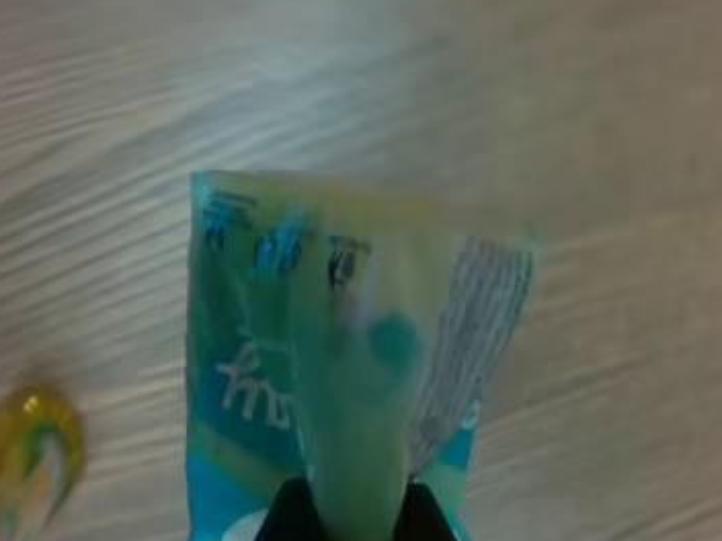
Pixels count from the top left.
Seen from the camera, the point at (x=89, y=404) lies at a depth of 33.3 cm.
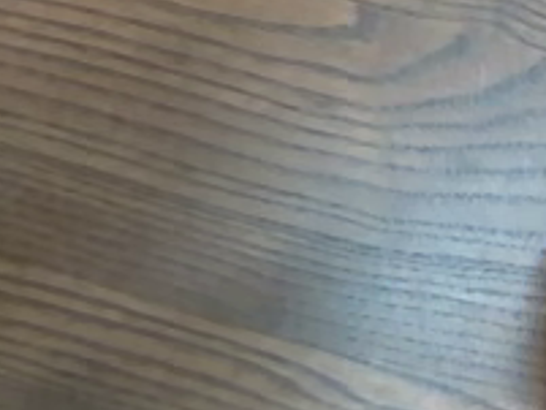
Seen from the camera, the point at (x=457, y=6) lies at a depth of 32.1 cm.
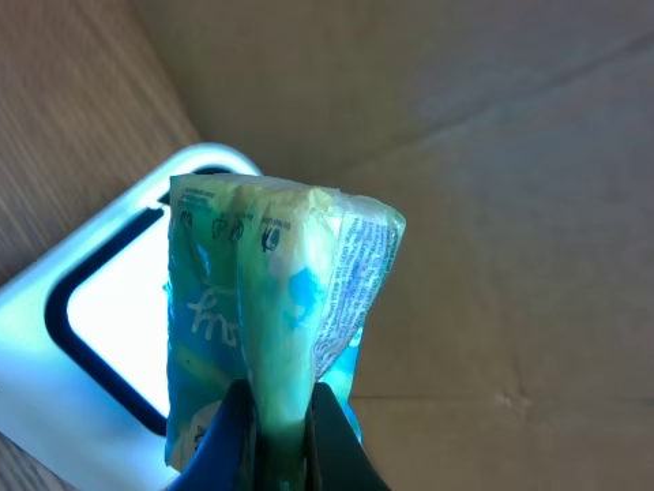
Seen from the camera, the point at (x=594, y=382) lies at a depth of 20.4 cm.
